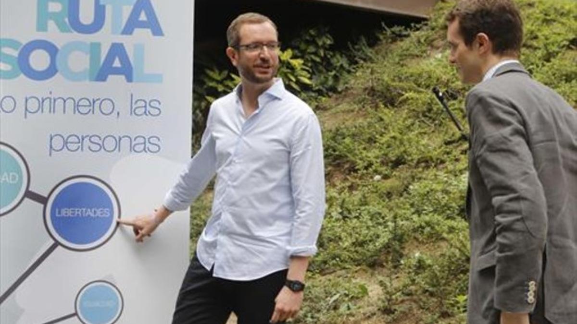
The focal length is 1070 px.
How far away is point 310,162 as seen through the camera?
3992 mm

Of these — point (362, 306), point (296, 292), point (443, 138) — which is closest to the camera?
point (296, 292)

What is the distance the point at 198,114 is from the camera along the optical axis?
10172mm

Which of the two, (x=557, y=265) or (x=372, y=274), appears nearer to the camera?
(x=557, y=265)

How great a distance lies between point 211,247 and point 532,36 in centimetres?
634

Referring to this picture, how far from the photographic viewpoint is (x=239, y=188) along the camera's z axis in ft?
13.3

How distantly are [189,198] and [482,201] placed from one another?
1632mm

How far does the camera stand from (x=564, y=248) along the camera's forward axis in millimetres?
3111

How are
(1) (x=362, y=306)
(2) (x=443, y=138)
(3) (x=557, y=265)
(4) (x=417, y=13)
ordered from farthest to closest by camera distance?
(4) (x=417, y=13) → (2) (x=443, y=138) → (1) (x=362, y=306) → (3) (x=557, y=265)

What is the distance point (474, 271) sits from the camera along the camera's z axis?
10.5 ft

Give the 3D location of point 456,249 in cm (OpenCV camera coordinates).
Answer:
(104, 54, 664)

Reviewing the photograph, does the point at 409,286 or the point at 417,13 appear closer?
the point at 409,286

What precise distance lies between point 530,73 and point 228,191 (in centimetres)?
534

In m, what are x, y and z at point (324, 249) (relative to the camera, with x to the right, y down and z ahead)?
(0.24, 0.60, 7.23)

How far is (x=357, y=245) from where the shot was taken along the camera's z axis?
7.16 meters

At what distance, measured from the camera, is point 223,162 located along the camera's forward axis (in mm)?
4160

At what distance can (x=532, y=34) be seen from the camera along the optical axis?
9.79 metres

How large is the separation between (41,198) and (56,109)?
1.24 ft

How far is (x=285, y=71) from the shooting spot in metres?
10.2

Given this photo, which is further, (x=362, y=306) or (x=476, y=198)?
(x=362, y=306)

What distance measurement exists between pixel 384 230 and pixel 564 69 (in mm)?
2651

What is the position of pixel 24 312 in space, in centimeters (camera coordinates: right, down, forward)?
(-110, 63, 446)

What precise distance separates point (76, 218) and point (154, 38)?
83cm
